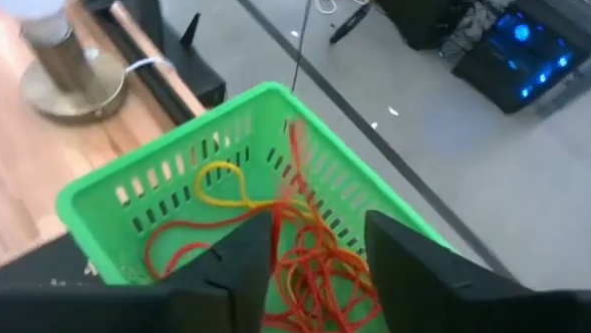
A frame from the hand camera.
<question>How far into the scene is the green basket at [167, 179], counting from the camera?
A) 9.7 in
B) 6.1 in</question>
<answer>B) 6.1 in</answer>
<question>What is the distance between the camera and the spot at pixel [40, 4]?
A) 19.5 in
B) 9.9 in</question>
<answer>B) 9.9 in</answer>
<question>Please compare the spot at pixel [23, 133] and the spot at pixel [539, 283] and say which is nearer to the camera.
A) the spot at pixel [23, 133]
B) the spot at pixel [539, 283]</question>
<answer>A) the spot at pixel [23, 133]</answer>
